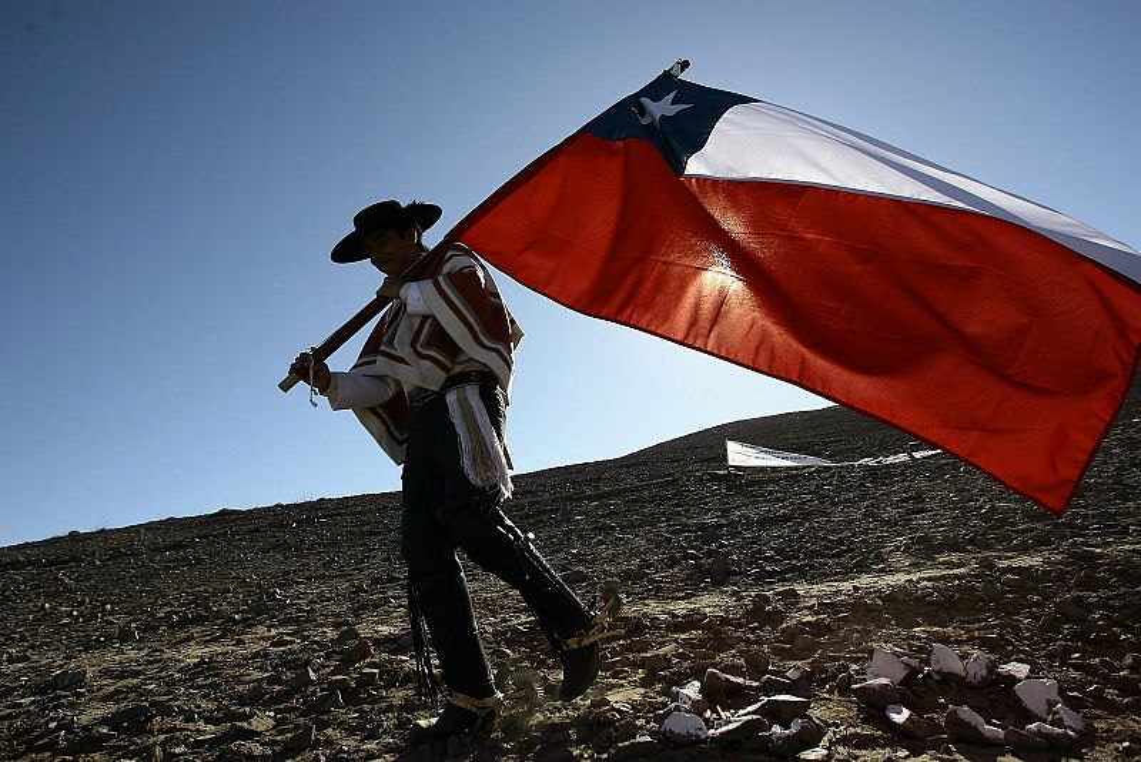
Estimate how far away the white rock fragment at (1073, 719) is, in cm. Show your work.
Endpoints: (1053, 707), (1091, 731)
True span ≈ 11.9 cm
Apparent span = √((1091 - 1053)² + (731 - 707)²) = 45 px
Focal length ≈ 840 px
Distance = focal length · true span / apparent span = 840 · 11.9 / 45 = 222.1 cm
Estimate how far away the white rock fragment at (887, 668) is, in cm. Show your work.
Endpoints: (869, 661), (907, 674)
True span ≈ 12.3 cm
Apparent span = √((907 - 869)² + (674 - 661)²) = 40 px
Distance = focal length · true span / apparent span = 840 · 12.3 / 40 = 258.3 cm
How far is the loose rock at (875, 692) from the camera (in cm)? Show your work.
Endpoints: (852, 694), (898, 689)
True span ≈ 13.4 cm
Apparent span = √((898 - 852)² + (694 - 689)²) = 46 px
Distance = focal length · true span / apparent span = 840 · 13.4 / 46 = 244.7 cm
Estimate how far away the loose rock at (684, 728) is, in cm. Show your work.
Endpoints: (661, 724), (708, 731)
True span ≈ 13.0 cm
Apparent span = √((708 - 661)² + (731 - 724)²) = 48 px
Distance = focal length · true span / apparent span = 840 · 13.0 / 48 = 227.5 cm
